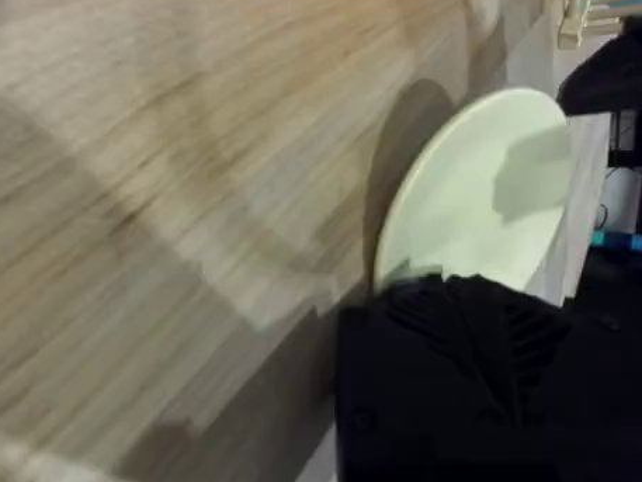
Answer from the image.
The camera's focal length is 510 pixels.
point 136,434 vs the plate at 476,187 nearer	point 136,434
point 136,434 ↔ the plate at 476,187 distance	14.6cm
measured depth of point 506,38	29.4cm
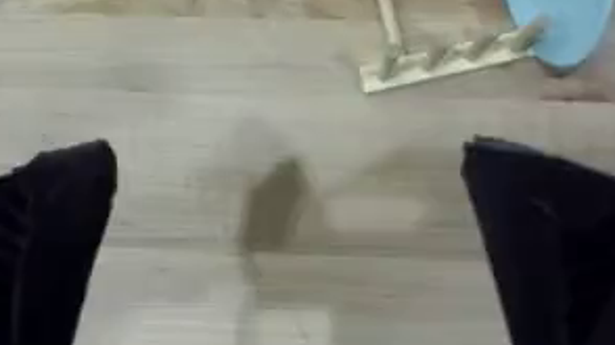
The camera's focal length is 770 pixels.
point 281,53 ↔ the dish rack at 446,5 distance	10.1cm
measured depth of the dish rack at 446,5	44.4cm
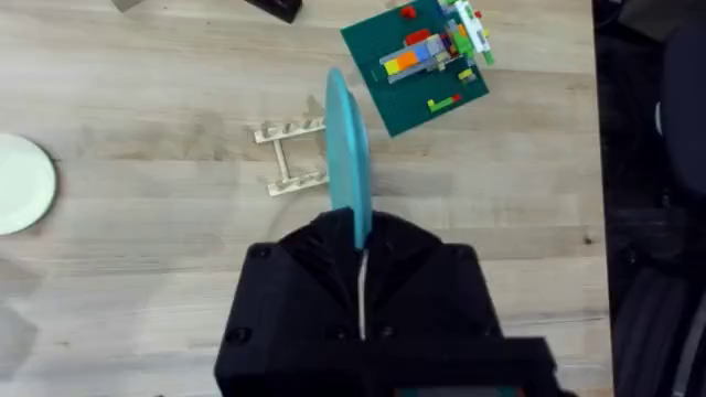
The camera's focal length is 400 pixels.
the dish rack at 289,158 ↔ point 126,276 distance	23.7cm
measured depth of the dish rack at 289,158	51.8cm
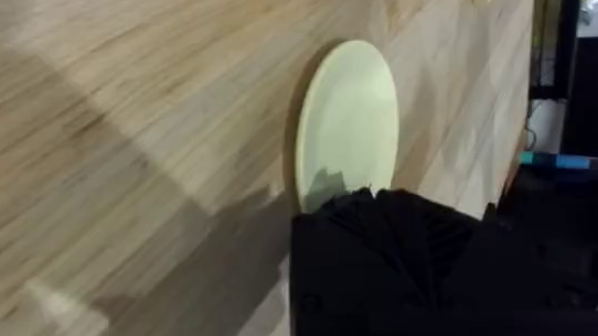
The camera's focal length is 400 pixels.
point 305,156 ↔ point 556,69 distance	130.2cm
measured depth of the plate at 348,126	21.6cm
